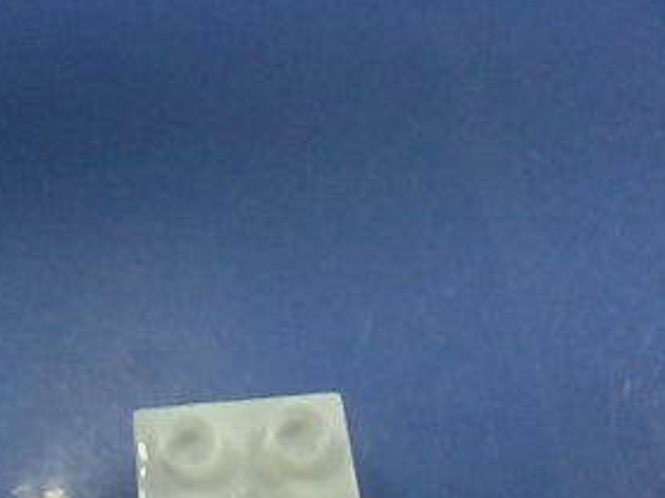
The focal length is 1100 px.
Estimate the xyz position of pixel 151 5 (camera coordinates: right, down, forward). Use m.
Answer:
(-0.039, -0.052, 0.236)

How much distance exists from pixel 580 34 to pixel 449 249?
64 millimetres

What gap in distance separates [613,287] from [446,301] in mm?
31

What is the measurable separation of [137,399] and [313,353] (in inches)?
1.26

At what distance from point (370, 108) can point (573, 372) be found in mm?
67

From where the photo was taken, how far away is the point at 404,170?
0.219 metres

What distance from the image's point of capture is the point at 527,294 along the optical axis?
0.206 m

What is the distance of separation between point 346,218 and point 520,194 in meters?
0.034

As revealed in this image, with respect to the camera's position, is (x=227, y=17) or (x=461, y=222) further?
(x=227, y=17)

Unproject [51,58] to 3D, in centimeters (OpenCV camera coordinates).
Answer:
(-5.8, -4.0, 22.5)

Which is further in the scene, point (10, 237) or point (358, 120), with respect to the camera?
point (358, 120)

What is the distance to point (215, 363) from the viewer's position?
191mm

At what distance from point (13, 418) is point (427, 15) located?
0.407 feet

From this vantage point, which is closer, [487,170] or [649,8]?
[487,170]

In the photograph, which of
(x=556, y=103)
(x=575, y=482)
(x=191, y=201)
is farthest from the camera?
(x=556, y=103)

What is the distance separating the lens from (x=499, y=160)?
22.2 centimetres

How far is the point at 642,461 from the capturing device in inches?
7.48

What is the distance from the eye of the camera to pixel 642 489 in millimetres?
187

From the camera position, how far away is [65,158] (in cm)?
21.2

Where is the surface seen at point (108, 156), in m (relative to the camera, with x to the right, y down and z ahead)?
(-0.044, -0.018, 0.213)

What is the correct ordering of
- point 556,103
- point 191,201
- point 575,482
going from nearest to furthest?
point 575,482, point 191,201, point 556,103

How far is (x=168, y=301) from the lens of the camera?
0.646 ft

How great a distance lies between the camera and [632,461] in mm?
190
